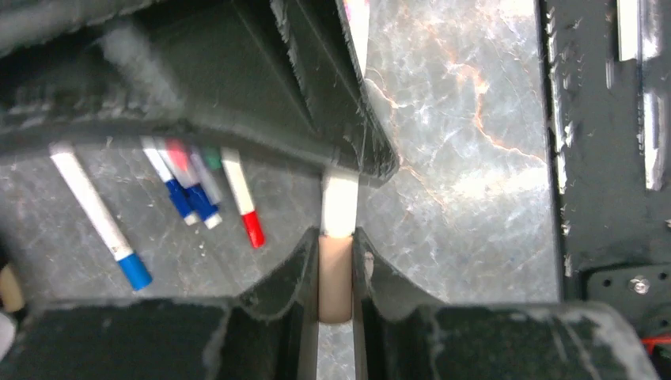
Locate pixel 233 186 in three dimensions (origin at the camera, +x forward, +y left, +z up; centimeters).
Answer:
(27.6, 8.7, 0.4)

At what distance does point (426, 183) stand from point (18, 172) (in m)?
0.350

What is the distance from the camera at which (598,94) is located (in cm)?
24.9

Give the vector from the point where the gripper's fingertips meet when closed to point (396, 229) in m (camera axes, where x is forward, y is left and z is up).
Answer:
(0.131, -0.047, -0.013)

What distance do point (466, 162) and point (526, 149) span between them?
0.151 ft

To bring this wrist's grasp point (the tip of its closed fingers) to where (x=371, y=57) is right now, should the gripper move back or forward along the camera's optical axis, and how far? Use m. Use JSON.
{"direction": "forward", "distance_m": 0.107}

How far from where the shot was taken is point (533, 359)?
3.1 cm

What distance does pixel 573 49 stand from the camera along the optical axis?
245mm

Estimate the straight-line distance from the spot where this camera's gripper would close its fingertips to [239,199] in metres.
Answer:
0.151

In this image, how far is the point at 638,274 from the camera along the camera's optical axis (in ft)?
0.866

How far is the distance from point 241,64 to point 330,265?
0.231ft

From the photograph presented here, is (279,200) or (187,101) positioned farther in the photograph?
(279,200)

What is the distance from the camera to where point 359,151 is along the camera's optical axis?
12.4 cm

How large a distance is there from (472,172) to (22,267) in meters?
0.409

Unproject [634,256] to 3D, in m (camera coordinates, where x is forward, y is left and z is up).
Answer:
(0.266, -0.230, -0.052)

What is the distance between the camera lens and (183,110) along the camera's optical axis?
0.071 meters

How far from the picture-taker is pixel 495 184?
26.7 centimetres

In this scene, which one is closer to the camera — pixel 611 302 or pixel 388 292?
pixel 388 292

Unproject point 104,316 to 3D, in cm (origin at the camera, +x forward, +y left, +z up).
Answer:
(3.4, 2.4, -1.3)

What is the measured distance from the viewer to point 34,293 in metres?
0.318

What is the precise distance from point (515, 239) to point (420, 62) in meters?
0.158

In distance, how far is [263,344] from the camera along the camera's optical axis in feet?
0.158

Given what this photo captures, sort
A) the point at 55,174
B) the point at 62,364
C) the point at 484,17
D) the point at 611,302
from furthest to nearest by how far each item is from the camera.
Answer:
the point at 55,174, the point at 611,302, the point at 484,17, the point at 62,364

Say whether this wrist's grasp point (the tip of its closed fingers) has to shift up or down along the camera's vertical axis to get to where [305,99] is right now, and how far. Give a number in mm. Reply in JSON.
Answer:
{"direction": "up", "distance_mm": 46}

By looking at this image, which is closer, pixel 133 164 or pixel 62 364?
pixel 62 364

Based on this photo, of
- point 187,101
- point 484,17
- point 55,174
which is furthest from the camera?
point 55,174

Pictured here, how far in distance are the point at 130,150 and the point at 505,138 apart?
303 mm
